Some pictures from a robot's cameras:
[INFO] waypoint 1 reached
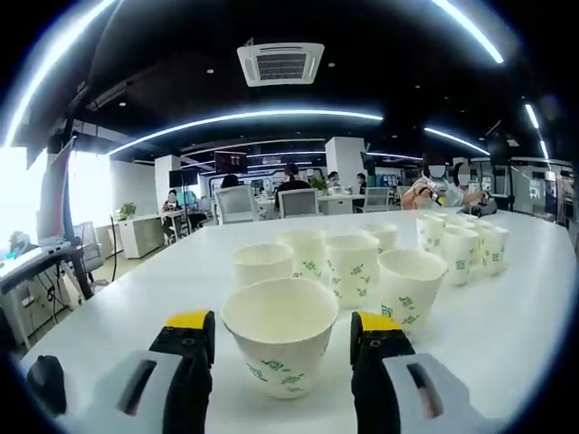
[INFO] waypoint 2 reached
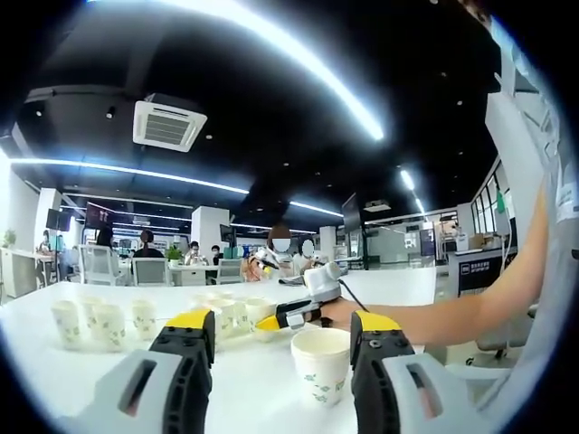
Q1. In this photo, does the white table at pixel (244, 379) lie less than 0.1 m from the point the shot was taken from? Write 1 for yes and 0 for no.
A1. 0

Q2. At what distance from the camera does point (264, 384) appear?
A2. About 0.20 m

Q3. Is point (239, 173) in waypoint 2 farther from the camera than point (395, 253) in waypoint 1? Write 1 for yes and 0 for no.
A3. 1

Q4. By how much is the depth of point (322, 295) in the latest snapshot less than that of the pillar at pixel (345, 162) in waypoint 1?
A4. 5.08 m

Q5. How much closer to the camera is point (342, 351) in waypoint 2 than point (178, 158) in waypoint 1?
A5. 5.20 m

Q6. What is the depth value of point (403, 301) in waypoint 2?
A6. About 0.55 m

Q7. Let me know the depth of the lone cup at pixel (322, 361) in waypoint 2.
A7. About 0.15 m

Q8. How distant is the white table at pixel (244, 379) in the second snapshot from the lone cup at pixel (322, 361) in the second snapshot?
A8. About 0.15 m

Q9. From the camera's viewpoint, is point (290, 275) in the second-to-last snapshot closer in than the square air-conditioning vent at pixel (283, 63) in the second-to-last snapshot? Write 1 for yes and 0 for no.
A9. 1

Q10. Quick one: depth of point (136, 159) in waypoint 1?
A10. About 4.20 m

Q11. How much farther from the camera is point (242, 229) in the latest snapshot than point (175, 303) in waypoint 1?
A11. 6.10 m

